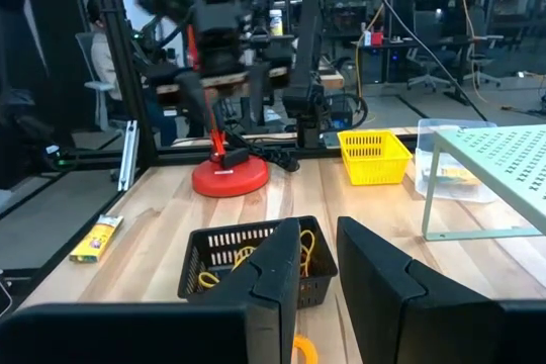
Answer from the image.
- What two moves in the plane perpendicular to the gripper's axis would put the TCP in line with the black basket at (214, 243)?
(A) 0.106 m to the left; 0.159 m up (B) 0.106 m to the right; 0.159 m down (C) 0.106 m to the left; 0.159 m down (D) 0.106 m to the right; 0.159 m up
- (C)
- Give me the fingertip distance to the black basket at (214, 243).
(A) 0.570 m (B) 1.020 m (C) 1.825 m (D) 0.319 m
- (D)
